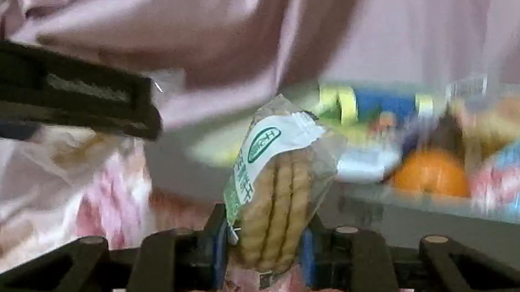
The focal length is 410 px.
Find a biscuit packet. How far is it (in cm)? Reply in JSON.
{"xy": [286, 164], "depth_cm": 11.2}
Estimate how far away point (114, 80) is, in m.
0.154
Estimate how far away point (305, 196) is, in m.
0.111
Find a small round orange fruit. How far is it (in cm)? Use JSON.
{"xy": [434, 171], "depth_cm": 16.9}
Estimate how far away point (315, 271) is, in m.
0.095
